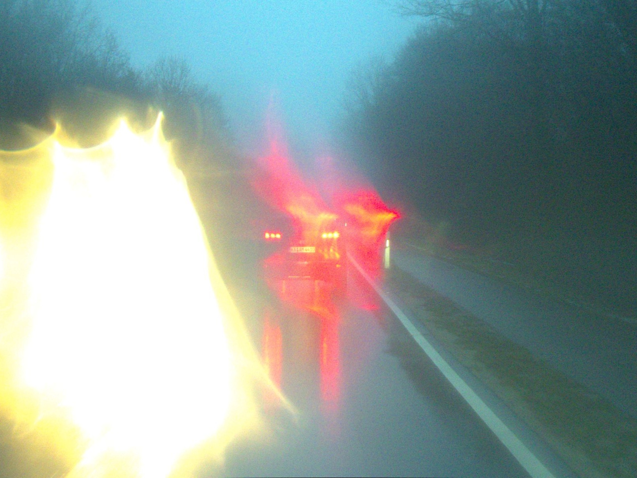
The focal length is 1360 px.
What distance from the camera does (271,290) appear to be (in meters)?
25.4

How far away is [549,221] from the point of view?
48069 millimetres

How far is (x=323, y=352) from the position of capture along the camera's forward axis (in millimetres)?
25405

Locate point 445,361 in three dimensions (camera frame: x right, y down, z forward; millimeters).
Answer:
(1351, 1288, 14458)

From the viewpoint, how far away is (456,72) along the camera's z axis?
157 ft

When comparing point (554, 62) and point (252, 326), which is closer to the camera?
point (252, 326)

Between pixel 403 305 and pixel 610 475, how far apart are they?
1434cm

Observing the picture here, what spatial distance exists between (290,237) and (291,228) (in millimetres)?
171

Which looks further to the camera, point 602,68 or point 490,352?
point 602,68

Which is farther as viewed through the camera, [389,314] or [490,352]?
[389,314]

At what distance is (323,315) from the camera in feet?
83.5

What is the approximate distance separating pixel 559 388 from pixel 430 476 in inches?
191

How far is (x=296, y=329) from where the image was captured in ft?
83.4

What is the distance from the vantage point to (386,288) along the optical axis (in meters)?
25.2

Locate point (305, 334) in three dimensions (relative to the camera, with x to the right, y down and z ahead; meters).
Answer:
(-0.25, 1.77, 25.43)

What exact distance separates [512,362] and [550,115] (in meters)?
35.0

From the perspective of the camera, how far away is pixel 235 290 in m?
25.5

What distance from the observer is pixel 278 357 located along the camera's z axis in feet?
83.4

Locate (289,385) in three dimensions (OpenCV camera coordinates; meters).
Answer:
(-0.54, 2.71, 25.39)

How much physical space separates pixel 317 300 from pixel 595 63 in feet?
50.2

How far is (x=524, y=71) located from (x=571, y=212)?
5.32 metres

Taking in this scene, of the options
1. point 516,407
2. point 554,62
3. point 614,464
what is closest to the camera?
point 614,464

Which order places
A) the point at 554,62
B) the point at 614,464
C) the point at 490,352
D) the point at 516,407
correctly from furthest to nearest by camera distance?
the point at 554,62
the point at 490,352
the point at 516,407
the point at 614,464
